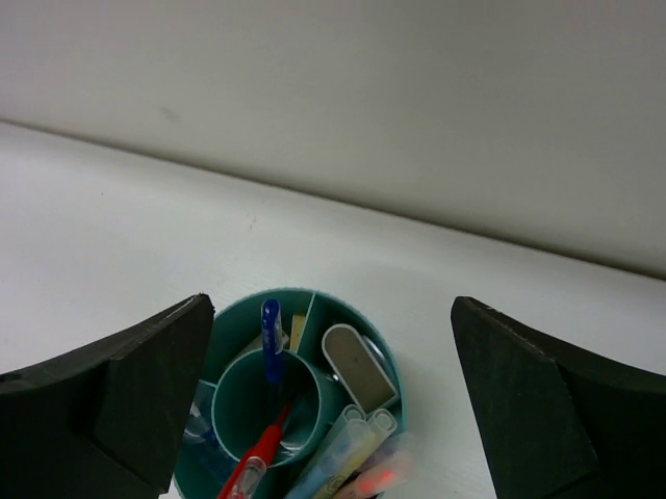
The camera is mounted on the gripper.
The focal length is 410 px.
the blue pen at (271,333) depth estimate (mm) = 207
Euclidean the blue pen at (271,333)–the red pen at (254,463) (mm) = 62
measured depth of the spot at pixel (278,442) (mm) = 221
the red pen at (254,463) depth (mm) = 197
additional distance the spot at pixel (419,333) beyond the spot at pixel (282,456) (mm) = 126
